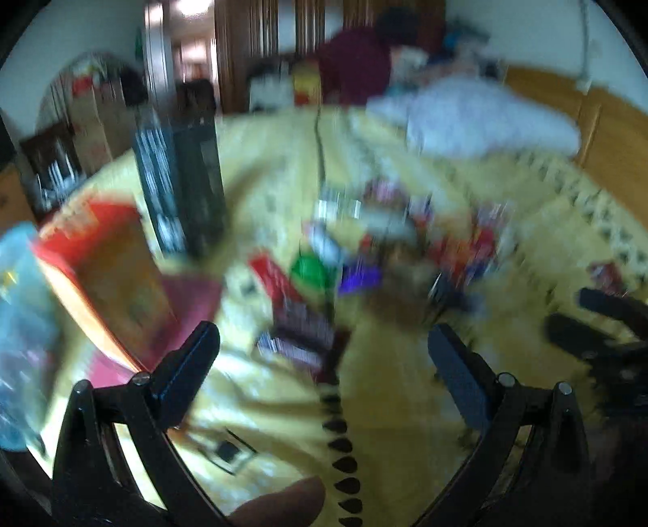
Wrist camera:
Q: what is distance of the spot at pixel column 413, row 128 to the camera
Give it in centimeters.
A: About 67.4 cm.
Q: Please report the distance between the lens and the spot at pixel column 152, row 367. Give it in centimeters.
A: I'd say 16.5 cm.
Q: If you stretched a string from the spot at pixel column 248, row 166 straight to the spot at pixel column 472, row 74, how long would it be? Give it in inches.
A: My estimate is 53.0 in.
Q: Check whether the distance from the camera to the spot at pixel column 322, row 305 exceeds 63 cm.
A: No
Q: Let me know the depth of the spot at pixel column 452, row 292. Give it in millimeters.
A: Its depth is about 271 mm.
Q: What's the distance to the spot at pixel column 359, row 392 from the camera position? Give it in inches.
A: I'd estimate 7.6 in.
